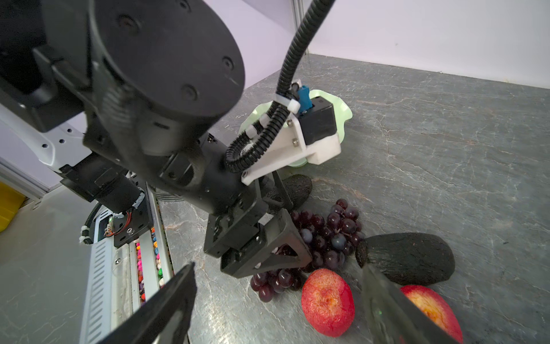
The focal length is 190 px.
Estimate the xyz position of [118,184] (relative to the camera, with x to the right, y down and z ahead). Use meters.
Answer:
(-0.308, 0.034, 0.371)

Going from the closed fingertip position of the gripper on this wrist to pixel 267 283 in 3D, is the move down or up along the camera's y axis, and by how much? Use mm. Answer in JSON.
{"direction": "down", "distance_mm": 84}

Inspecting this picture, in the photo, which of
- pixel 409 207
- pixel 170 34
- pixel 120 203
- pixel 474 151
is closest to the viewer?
pixel 170 34

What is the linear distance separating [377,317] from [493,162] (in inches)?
14.11

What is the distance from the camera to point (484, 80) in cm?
42.1

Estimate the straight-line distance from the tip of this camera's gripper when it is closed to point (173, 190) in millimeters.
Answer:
101

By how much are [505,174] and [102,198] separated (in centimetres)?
66.5

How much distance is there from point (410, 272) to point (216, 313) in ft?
0.768

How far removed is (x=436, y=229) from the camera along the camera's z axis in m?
0.250

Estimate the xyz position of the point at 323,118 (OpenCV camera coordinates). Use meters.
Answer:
(0.038, -0.036, 0.157)

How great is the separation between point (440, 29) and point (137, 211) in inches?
31.37

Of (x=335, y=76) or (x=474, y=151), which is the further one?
(x=335, y=76)

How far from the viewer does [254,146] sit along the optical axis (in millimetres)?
138

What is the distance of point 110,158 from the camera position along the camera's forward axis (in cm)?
13.3

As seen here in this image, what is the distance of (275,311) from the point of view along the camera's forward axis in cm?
23.5

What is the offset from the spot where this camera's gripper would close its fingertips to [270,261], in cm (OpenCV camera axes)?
(-0.6, 3.2, 8.4)

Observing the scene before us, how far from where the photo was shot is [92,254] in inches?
14.60

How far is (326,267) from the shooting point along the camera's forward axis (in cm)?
23.1

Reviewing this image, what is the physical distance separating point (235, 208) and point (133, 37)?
11.8 cm

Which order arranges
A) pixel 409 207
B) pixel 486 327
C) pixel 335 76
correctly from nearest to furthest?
pixel 486 327
pixel 409 207
pixel 335 76

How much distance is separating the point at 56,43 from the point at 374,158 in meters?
0.386

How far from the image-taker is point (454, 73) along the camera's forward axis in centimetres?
47.1

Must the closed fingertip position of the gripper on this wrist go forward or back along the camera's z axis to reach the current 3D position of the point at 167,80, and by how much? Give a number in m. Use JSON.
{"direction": "back", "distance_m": 0.017}

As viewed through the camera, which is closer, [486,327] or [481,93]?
[486,327]

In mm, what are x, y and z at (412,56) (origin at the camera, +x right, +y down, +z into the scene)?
(374, -283, 533)

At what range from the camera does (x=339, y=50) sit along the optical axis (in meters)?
0.710

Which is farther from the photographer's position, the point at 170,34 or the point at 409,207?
the point at 409,207
